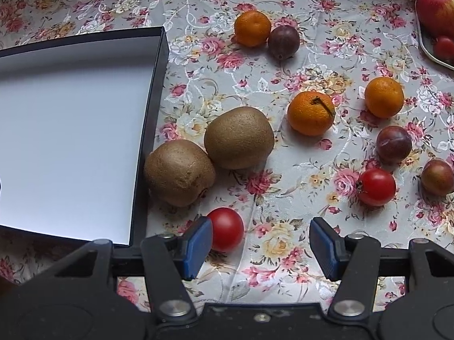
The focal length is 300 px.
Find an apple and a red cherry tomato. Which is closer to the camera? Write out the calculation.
Apple: at (442, 12), depth ≈ 29.6 cm
Red cherry tomato: at (228, 226), depth ≈ 21.4 cm
Comparison: 21.4 < 29.6
Closer to the camera: red cherry tomato
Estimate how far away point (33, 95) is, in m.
0.264
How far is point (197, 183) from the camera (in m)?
0.216
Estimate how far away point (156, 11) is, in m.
0.328
